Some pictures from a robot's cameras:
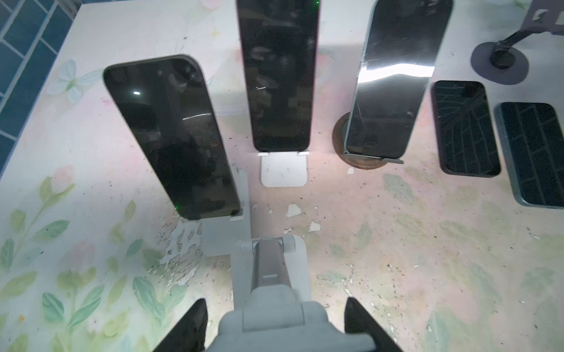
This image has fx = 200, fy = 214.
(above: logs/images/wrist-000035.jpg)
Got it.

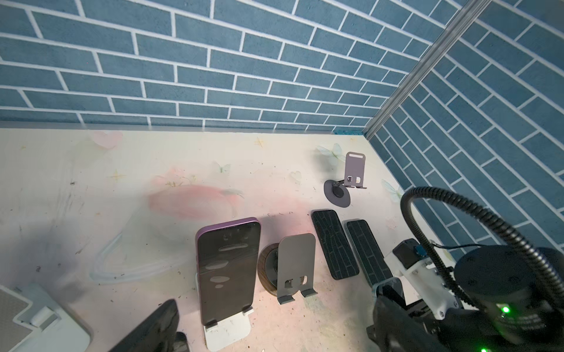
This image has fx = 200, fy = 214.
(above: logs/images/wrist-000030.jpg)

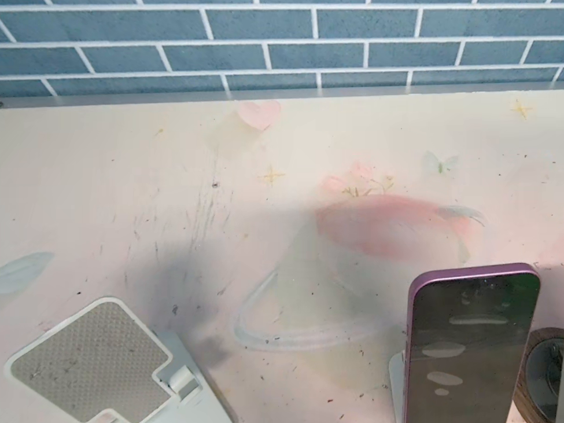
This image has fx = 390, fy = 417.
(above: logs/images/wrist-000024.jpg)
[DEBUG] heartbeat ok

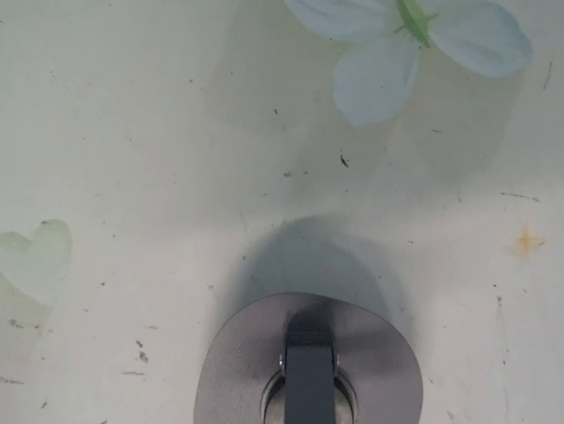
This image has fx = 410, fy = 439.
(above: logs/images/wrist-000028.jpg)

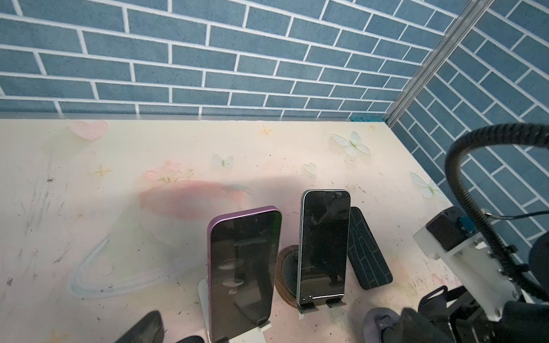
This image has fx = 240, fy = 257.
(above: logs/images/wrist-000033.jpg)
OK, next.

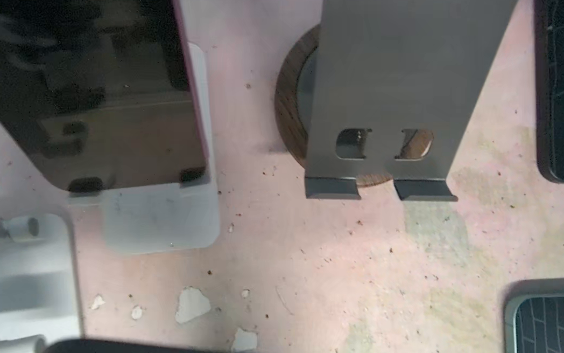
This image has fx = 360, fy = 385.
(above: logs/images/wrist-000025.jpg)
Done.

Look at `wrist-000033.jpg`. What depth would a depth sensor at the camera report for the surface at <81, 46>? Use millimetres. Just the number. 379
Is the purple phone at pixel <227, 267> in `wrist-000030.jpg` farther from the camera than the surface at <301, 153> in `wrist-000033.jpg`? no
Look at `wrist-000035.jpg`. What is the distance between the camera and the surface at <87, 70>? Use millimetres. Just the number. 381
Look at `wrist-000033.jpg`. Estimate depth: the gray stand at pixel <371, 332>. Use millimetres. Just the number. 318
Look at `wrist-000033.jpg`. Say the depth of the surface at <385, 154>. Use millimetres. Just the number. 664
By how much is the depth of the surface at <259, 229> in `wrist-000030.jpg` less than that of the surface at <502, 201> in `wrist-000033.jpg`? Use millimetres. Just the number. 348
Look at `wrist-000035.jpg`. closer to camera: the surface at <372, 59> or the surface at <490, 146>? surface at <372, 59>
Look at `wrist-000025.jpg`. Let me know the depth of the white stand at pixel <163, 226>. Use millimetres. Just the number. 194
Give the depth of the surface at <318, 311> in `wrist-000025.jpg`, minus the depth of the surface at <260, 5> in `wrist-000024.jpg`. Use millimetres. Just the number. -254
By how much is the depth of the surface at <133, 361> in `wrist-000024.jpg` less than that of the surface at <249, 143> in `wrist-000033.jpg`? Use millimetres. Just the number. 228
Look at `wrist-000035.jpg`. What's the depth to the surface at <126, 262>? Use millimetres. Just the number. 266
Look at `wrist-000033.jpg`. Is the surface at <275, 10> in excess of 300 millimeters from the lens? yes
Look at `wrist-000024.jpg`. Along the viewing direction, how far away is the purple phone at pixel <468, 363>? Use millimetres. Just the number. 202
